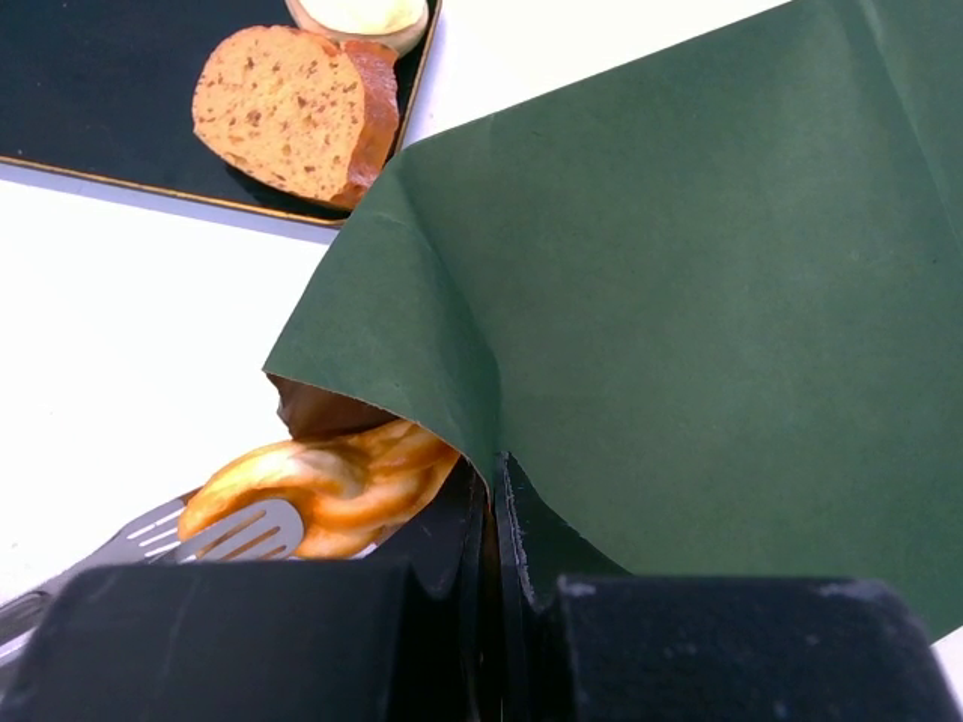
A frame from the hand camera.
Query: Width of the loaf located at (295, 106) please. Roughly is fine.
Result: The physical width of the loaf located at (295, 106) comes out to 8 cm.
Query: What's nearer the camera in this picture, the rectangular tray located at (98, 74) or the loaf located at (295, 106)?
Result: Between the loaf located at (295, 106) and the rectangular tray located at (98, 74), the nearer to the camera turns out to be the loaf.
